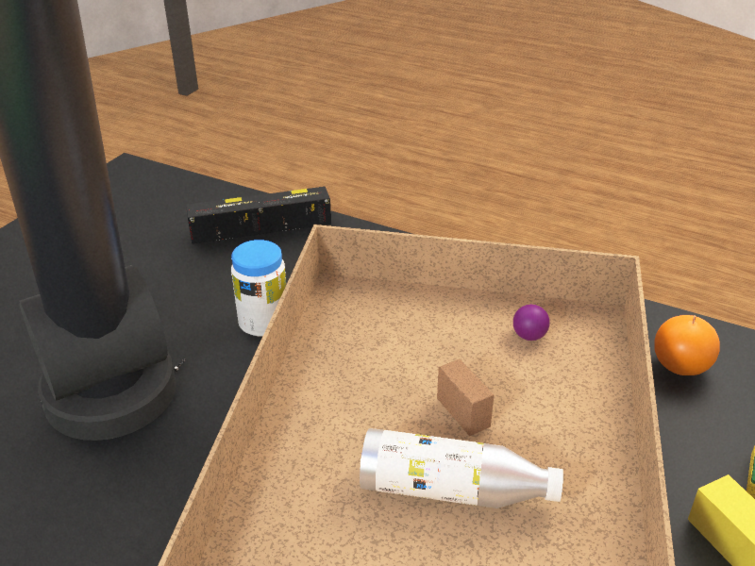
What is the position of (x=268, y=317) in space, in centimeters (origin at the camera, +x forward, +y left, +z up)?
(96.8, 12.7, -4.0)

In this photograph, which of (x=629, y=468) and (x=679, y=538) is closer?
(x=679, y=538)

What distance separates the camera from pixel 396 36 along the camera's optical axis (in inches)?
160.22

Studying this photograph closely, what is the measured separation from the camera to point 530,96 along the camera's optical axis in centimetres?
349.1

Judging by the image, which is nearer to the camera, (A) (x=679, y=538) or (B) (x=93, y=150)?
(B) (x=93, y=150)

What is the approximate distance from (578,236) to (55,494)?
2096 mm

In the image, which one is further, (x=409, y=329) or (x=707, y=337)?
(x=409, y=329)

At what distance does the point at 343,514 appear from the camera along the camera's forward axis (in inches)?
30.63

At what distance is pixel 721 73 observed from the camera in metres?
3.682

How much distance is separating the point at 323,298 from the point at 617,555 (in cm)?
47.2

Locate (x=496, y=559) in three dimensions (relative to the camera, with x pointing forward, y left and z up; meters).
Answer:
(0.738, -0.106, -0.247)

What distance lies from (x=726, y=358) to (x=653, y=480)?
0.276m

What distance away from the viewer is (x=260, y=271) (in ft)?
3.051

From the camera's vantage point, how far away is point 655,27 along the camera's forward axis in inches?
163.21

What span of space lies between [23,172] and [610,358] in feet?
2.120

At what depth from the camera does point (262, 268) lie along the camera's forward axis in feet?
3.046

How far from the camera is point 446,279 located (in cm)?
105.7
